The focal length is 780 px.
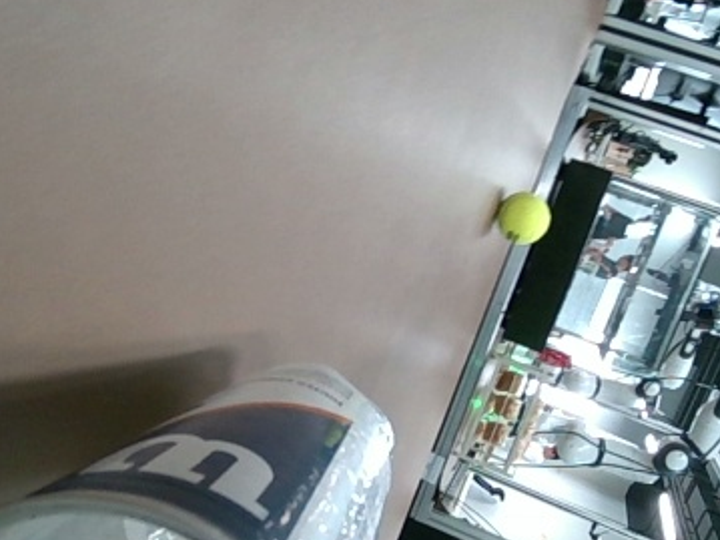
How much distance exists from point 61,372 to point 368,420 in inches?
3.48

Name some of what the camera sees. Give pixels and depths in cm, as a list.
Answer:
- can [169, 526]: 12.8 cm

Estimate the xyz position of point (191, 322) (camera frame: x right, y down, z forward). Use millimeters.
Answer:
(-57, 18, 265)

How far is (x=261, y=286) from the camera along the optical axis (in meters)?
0.317

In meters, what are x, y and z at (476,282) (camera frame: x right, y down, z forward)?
(0.163, 0.018, 1.090)

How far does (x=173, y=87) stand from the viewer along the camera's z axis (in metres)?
0.207

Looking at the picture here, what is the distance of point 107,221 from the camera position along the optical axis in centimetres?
19.9

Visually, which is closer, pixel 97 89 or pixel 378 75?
pixel 97 89

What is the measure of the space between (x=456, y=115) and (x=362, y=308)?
0.527ft

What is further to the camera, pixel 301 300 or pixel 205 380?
pixel 301 300

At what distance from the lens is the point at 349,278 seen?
44.1 cm

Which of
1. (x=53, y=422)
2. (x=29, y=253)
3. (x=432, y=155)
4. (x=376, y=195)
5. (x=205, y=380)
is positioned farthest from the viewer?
(x=432, y=155)

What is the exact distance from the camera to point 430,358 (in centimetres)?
93.0

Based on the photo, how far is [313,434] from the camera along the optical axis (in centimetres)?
19.0

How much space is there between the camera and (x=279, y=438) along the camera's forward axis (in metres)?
0.176

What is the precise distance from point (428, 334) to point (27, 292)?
679 millimetres

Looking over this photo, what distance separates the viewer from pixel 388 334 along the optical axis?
0.618 meters

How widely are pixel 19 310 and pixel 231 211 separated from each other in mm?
99
